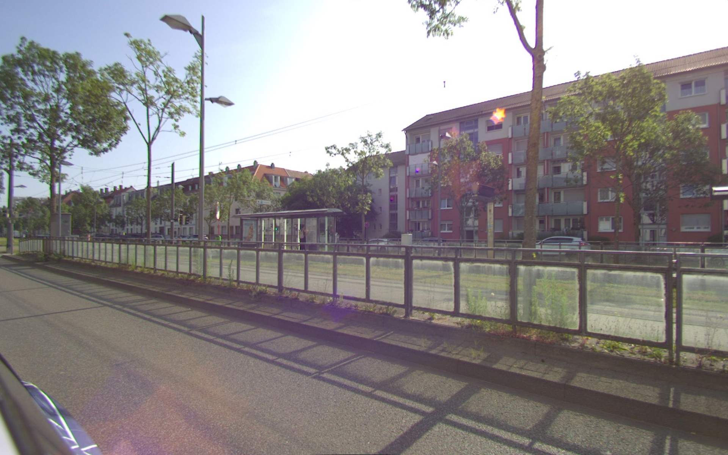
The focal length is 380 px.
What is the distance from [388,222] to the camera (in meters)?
55.4

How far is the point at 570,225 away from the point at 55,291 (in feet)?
128

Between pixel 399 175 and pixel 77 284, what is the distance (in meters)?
46.1

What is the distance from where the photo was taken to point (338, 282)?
8.51 metres

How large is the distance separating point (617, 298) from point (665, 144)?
15538 millimetres

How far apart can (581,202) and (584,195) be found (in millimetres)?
721

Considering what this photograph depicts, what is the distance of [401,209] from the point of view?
53918 millimetres

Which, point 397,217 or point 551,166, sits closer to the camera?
point 551,166

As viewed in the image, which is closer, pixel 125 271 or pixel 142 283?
pixel 142 283

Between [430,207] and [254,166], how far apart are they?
127ft

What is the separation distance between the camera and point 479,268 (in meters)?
14.2

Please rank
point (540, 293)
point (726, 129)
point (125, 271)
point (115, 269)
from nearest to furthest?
point (540, 293) < point (125, 271) < point (115, 269) < point (726, 129)

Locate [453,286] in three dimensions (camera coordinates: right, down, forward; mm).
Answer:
(2582, 1595, 10294)

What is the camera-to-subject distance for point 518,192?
38.9 meters

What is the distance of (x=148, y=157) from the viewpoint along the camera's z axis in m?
12.7

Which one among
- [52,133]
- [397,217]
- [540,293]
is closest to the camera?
[540,293]

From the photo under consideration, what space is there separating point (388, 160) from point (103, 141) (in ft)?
50.5

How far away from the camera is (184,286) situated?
29.7ft

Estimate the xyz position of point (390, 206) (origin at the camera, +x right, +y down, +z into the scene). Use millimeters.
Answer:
(4793, -2899, 56011)

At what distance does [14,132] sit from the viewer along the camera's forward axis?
17.8 metres

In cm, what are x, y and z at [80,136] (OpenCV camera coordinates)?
(-1451, -455, 1973)

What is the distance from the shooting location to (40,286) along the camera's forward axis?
1115 centimetres

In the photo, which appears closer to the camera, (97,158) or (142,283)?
(142,283)
